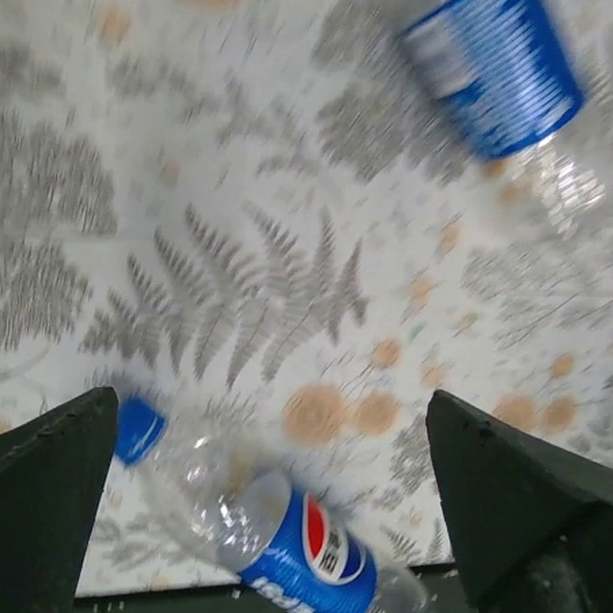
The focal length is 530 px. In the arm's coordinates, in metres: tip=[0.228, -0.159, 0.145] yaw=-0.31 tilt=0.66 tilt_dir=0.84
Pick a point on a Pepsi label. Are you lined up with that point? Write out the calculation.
Pepsi label: at (317, 571)
Going straight down, the gripper lands at: (191, 299)
Offset right in the image ≈ 0.053 m
Offset up in the image ≈ -0.135 m
Image right, in the arm's axes = (cos(yaw), sin(yaw)) = (cos(-0.31), sin(-0.31)) = (0.952, -0.305)
Image up, in the arm's axes = (-sin(yaw), cos(yaw)) = (0.305, 0.952)
Move = offset right × image right + offset up × image up = 0.053 × (0.952, -0.305) + (-0.135) × (0.305, 0.952) = (0.009, -0.145) m
Goal = tip + move = (0.228, -0.159) + (0.009, -0.145) = (0.237, -0.304) m
Distance to move = √(0.009² + (-0.145)²) = 0.145 m
Lined up (within 0.02 m)? 0.145 ≥ 0.02, so no
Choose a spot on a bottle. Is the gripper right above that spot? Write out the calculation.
Bottle: at (235, 513)
Going straight down, the gripper lands at: (191, 299)
Offset right in the image ≈ 0.018 m
Offset up in the image ≈ -0.117 m
Image right, in the arm's axes = (cos(yaw), sin(yaw)) = (cos(-0.31), sin(-0.31)) = (0.952, -0.305)
Image up, in the arm's axes = (-sin(yaw), cos(yaw)) = (0.305, 0.952)
Move = offset right × image right + offset up × image up = 0.018 × (0.952, -0.305) + (-0.117) × (0.305, 0.952) = (-0.019, -0.117) m
Goal = tip + move = (0.228, -0.159) + (-0.019, -0.117) = (0.209, -0.276) m
Distance to move = √((-0.019)² + (-0.117)²) = 0.119 m
Lined up (within 0.02 m)? 0.119 ≥ 0.02, so no
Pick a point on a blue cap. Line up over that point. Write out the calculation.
Blue cap: at (142, 424)
Going straight down, the gripper lands at: (191, 299)
Offset right in the image ≈ -0.030 m
Offset up in the image ≈ -0.052 m
Image right, in the arm's axes = (cos(yaw), sin(yaw)) = (cos(-0.31), sin(-0.31)) = (0.952, -0.305)
Image up, in the arm's axes = (-sin(yaw), cos(yaw)) = (0.305, 0.952)
Move = offset right × image right + offset up × image up = -0.030 × (0.952, -0.305) + (-0.052) × (0.305, 0.952) = (-0.044, -0.040) m
Goal = tip + move = (0.228, -0.159) + (-0.044, -0.040) = (0.184, -0.199) m
Distance to move = √((-0.044)² + (-0.040)²) = 0.059 m
Lined up before moving (within 0.02 m)? 0.059 ≥ 0.02, so no
